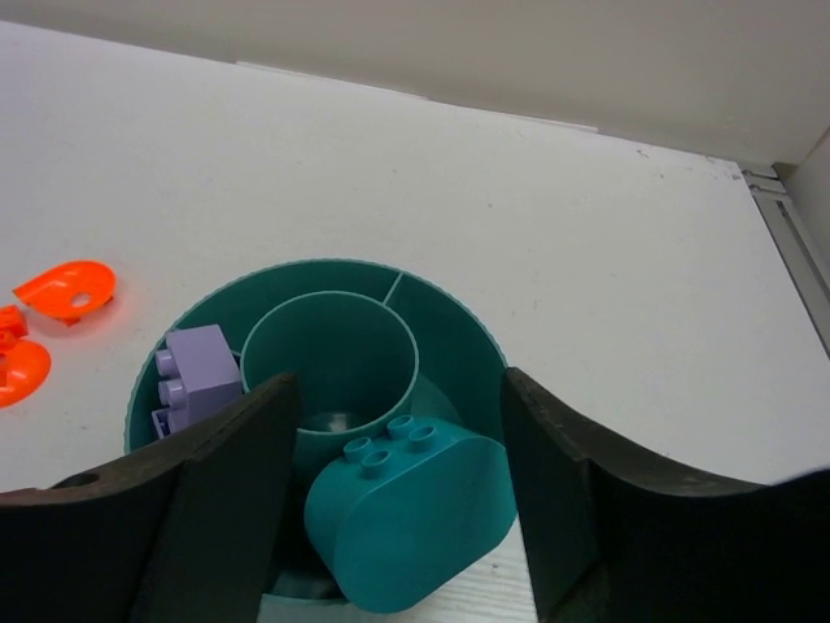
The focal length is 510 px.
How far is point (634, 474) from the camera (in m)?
0.07
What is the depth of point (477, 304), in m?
0.37
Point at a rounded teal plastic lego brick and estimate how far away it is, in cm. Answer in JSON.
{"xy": [398, 518], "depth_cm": 14.2}
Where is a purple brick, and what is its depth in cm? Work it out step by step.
Pixel: (197, 366)
Edge pixels: (159, 389), (233, 354)
Apparent size = √((233 − 159)² + (389 − 354)²) = 82 px
Actual size ≈ 2.7 cm
Depth = focal length × actual size / apparent size = 510 × 2.7 / 82 = 16.8 cm
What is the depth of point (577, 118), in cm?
59.8
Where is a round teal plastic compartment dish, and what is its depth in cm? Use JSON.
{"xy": [462, 364], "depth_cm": 24.2}
